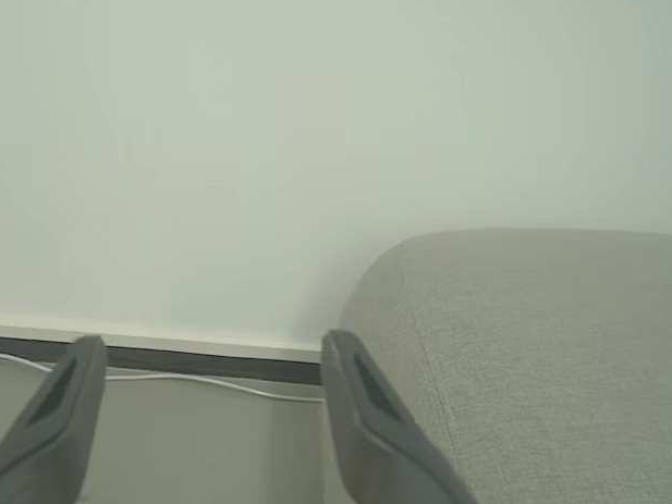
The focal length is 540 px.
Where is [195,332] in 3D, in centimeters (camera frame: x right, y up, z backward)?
(-20.6, -11.7, -76.4)

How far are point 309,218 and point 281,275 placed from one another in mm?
93

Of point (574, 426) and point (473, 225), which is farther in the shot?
point (473, 225)

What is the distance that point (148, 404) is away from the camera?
723 mm

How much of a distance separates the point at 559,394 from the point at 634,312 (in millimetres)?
105

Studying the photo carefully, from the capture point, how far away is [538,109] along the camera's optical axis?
63.2cm

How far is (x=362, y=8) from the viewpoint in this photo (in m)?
0.560

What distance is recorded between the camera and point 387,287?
480 mm

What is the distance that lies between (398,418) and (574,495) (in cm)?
23.0

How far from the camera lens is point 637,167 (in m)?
0.678

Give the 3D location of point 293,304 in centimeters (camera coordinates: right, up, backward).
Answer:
(-6.0, -7.2, -74.8)

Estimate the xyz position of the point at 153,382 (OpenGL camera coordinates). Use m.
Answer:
(-0.273, -0.196, -0.761)

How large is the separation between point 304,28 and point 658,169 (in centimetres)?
41.7

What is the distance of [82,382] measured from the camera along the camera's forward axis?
83 millimetres

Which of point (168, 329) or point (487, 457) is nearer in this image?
point (487, 457)

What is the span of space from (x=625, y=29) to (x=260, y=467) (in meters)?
0.609

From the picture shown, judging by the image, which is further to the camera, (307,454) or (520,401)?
(307,454)

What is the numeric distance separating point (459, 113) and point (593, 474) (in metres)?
0.425

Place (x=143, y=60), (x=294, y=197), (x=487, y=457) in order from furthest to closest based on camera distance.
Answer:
(x=294, y=197)
(x=143, y=60)
(x=487, y=457)

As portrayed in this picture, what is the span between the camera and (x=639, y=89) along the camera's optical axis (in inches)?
24.81

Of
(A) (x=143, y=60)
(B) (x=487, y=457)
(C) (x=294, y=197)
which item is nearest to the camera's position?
(B) (x=487, y=457)

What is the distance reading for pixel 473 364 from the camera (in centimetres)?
36.1

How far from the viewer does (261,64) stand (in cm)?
57.6
